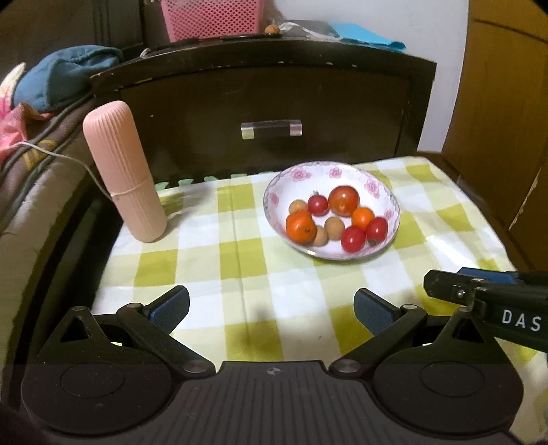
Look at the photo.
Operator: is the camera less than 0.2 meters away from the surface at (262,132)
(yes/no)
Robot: No.
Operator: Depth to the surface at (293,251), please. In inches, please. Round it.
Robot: 13 inches.
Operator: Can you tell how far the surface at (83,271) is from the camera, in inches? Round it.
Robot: 11 inches.
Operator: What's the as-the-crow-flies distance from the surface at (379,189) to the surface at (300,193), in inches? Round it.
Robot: 5 inches.
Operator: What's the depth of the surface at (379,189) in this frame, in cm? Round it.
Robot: 35 centimeters.
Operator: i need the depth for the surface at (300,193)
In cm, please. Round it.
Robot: 38 centimeters.
